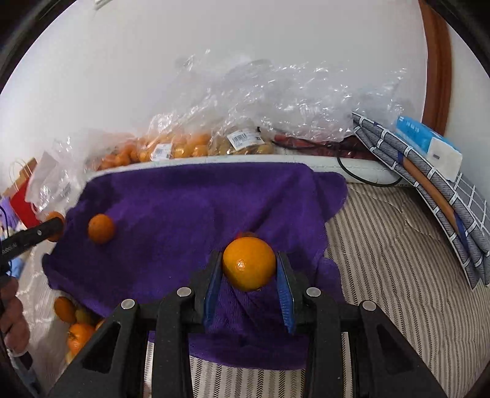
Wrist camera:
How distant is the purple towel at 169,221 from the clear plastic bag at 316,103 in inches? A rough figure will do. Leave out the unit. 12
